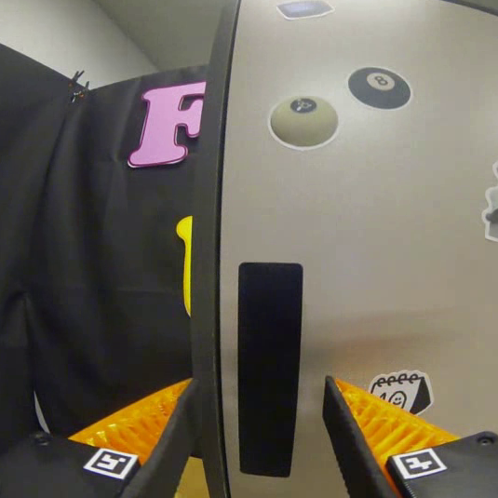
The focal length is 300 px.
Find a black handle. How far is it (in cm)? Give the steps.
Pixel: (270, 370)
Edges: (237, 368), (299, 370)
Apparent size = sqrt((299 - 237)^2 + (370 - 368)^2) = 62 px
Physical size ≈ 3.3 cm
Distance from the camera = focal length * physical size / apparent size = 300 * 3.3 / 62 = 16.0 cm
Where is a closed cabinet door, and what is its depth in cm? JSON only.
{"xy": [429, 289], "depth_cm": 14.2}
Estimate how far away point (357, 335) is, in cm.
14.6
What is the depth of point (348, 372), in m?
0.145
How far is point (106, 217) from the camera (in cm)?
72.2
